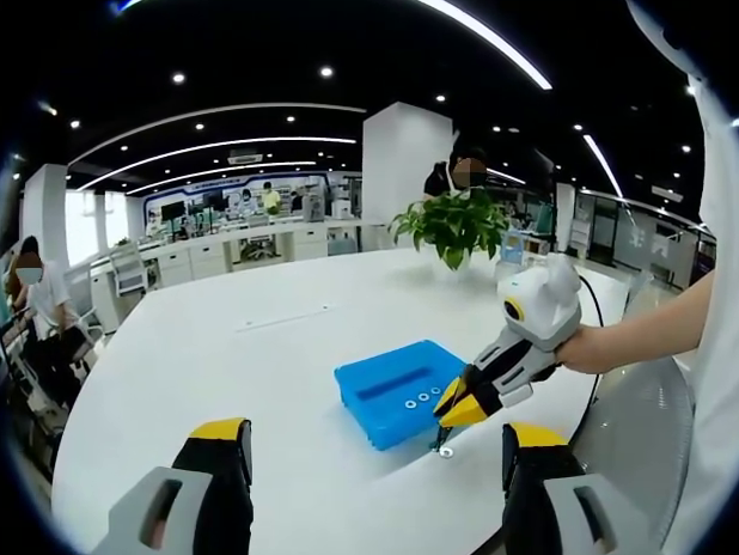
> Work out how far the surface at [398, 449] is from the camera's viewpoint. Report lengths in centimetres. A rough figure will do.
24 centimetres.
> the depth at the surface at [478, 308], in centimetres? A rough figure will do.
64 centimetres.
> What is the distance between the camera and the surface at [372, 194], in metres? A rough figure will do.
3.39 metres.
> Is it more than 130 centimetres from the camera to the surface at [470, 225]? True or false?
False.
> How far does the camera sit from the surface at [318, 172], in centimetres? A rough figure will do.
521 centimetres.
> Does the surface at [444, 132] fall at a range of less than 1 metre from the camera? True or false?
False.
